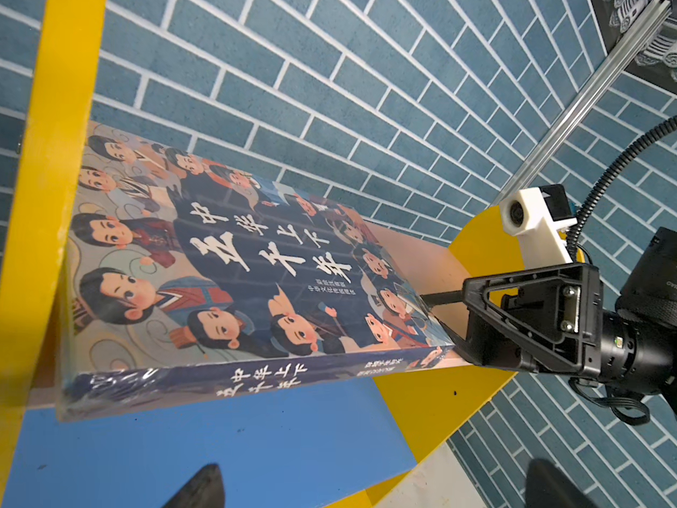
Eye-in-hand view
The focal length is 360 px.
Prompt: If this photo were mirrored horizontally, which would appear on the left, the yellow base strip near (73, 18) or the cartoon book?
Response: The cartoon book

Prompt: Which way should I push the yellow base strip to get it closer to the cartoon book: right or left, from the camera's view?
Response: Right

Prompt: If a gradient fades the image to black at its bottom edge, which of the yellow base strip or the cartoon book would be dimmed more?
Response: The cartoon book

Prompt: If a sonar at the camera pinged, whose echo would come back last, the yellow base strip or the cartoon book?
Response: The cartoon book

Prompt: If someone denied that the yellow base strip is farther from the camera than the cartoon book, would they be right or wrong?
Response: Right

